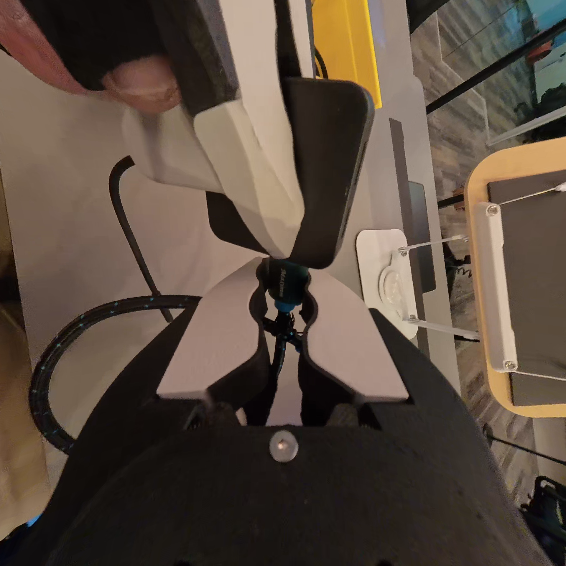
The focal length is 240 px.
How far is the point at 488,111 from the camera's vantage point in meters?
3.218

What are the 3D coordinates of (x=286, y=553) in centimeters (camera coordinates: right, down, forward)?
(0.1, 4.2, 3.7)

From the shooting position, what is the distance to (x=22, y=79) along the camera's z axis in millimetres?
190

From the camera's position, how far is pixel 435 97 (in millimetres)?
2291

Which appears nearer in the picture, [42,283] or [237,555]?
[237,555]

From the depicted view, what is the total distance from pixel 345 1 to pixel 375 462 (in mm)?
484

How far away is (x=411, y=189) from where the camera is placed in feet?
1.774

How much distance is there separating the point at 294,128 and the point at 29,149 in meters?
0.242

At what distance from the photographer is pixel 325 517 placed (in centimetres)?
4.0

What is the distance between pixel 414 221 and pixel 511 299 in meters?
0.292

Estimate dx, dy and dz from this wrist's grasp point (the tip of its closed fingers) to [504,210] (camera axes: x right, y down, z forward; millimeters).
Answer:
(275, -80, 151)

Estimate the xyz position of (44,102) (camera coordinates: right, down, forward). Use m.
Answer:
(-0.197, -0.149, 0.196)

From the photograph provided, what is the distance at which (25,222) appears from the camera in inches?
7.31

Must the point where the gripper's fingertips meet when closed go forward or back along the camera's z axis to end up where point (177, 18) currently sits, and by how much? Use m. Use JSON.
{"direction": "back", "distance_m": 0.099}

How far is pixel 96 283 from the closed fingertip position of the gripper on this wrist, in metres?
0.177

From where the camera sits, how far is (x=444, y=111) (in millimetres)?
2397

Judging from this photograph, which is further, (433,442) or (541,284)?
(541,284)

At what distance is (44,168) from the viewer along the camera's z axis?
0.194 metres

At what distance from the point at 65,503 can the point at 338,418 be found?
56 mm

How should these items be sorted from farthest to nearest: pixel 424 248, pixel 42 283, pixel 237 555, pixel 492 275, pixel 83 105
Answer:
pixel 424 248 > pixel 492 275 > pixel 83 105 > pixel 42 283 > pixel 237 555

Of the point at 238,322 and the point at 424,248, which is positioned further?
the point at 424,248

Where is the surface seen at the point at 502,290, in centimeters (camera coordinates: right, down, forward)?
(26.3, 0.9, 28.4)

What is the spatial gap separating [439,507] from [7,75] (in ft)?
1.135

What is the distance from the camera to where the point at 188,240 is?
0.255 meters

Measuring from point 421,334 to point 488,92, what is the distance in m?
4.641

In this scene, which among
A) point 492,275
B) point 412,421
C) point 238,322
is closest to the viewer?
point 412,421

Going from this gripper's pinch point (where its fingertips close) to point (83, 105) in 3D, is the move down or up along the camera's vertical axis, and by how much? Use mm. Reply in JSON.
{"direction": "up", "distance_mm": 148}
